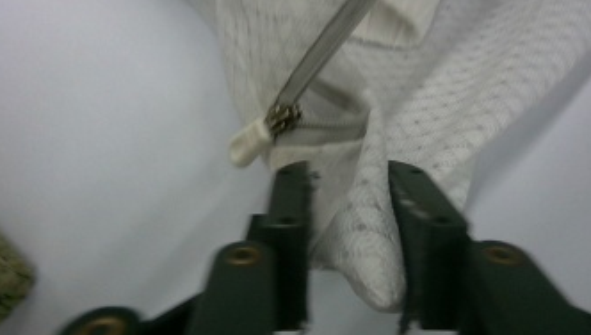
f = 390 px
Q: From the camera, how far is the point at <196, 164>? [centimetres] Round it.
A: approximately 15 cm
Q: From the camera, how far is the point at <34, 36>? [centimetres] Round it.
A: approximately 19 cm
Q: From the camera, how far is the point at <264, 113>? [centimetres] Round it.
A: approximately 12 cm
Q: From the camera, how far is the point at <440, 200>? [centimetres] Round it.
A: approximately 8 cm
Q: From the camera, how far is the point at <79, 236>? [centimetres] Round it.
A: approximately 15 cm
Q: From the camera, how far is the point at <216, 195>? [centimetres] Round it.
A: approximately 15 cm
